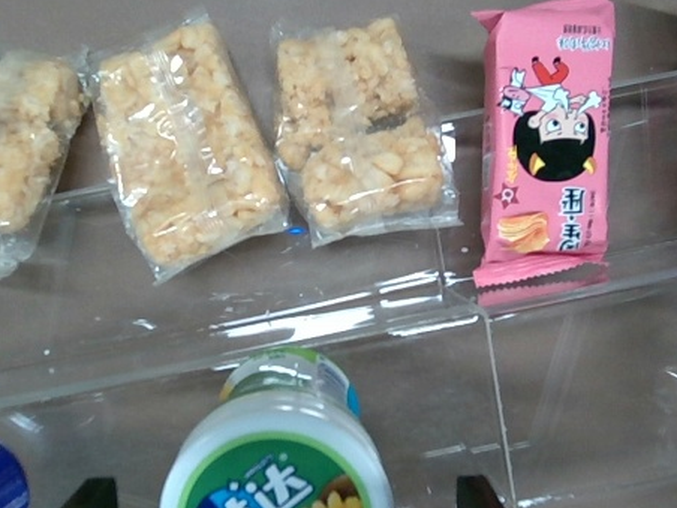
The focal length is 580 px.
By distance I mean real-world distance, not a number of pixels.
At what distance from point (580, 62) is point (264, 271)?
0.170 meters

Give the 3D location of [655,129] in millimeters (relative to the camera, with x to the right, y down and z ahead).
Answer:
(163, -64, 302)

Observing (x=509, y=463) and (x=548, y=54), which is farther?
(x=509, y=463)

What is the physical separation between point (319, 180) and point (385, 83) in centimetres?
5.6

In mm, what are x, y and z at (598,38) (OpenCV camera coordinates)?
(104, -86, 235)

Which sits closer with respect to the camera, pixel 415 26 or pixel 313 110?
pixel 313 110

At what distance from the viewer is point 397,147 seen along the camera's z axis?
9.76 inches

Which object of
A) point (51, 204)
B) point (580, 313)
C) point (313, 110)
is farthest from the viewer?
point (580, 313)

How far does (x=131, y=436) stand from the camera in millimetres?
290

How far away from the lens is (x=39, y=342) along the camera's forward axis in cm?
29.1

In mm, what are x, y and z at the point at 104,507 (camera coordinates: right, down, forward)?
(-53, 57, 126)

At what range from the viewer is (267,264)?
0.966ft

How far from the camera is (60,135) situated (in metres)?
0.264

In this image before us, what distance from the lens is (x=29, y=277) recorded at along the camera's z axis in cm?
29.1

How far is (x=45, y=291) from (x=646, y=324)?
31.3 centimetres

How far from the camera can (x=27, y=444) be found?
21.5 centimetres

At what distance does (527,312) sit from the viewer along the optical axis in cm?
30.0

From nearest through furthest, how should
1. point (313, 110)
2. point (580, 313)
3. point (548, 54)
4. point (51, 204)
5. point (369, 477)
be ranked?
point (369, 477), point (548, 54), point (313, 110), point (51, 204), point (580, 313)

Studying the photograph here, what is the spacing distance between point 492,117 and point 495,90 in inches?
0.45

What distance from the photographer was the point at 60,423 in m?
0.290

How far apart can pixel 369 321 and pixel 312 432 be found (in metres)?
0.166

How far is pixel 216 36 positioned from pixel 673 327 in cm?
27.5

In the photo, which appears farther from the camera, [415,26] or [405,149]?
[415,26]
